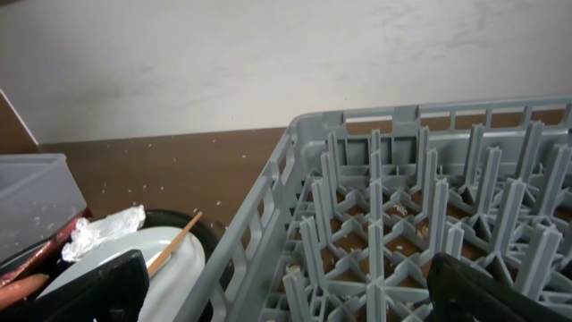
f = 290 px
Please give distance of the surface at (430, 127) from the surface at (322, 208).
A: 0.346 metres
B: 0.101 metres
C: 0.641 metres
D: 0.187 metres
A: 0.346 metres
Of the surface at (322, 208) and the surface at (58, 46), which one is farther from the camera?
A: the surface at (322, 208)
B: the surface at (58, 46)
B: the surface at (58, 46)
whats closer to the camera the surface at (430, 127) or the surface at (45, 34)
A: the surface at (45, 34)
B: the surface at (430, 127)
B: the surface at (430, 127)
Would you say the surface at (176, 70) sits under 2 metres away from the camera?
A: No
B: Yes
B: Yes
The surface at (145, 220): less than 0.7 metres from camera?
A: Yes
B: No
A: Yes
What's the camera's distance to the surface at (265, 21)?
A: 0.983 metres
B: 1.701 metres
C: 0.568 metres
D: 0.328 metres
C: 0.568 metres
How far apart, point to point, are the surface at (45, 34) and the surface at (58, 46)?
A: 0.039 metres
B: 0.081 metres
A: 0.039 metres
